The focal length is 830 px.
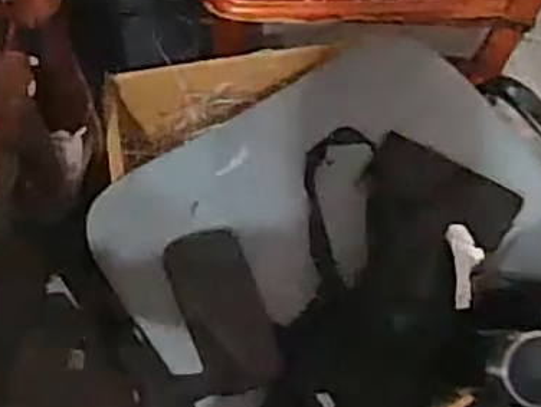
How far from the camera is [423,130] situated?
927mm

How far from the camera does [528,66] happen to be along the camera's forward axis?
5.025ft

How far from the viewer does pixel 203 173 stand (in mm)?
903

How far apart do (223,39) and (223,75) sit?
0.048 meters

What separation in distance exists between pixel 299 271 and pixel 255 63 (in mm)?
391

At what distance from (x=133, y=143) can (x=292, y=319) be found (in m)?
0.388

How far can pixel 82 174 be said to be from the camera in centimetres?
94.3

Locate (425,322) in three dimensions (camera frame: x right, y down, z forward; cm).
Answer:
(14.9, 11.5, 80.1)

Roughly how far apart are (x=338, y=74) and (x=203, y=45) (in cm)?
25.2

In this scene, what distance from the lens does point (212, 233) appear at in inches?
33.95

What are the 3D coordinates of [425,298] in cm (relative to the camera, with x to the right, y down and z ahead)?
(15.1, 9.3, 81.3)

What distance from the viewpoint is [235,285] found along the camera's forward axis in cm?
83.2

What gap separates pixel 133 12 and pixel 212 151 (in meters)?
0.257

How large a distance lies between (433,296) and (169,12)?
0.517m

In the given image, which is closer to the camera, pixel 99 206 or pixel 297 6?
pixel 99 206

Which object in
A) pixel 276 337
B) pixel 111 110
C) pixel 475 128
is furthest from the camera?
pixel 111 110

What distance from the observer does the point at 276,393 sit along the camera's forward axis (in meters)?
0.781

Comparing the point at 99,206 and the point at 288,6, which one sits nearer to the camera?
the point at 99,206

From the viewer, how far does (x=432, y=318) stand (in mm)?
807

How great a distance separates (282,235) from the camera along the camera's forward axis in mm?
860

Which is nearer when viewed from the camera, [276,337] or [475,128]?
[276,337]

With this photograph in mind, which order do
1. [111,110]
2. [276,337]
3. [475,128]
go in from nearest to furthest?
1. [276,337]
2. [475,128]
3. [111,110]

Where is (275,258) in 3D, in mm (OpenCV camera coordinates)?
(5, 56, 845)
